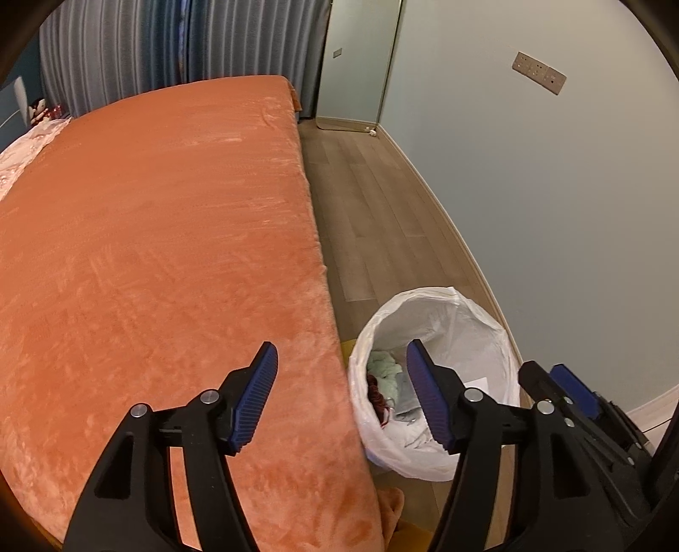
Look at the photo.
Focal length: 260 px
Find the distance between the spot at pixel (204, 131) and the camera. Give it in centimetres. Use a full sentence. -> The distance between the lens and the spot at pixel (204, 131) is 57.7 centimetres.
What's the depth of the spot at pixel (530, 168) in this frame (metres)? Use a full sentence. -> In this image, the depth of the spot at pixel (530, 168) is roughly 0.708 metres.
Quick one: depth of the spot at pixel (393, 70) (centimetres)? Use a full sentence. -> Relative to the camera, the spot at pixel (393, 70) sits at a depth of 143.3 centimetres.
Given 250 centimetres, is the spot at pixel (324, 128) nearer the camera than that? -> Yes.
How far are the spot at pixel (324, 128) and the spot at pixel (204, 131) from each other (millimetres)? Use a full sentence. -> The distance from the spot at pixel (324, 128) to the spot at pixel (204, 131) is 1359 millimetres.
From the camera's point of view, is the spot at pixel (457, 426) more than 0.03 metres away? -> Yes.
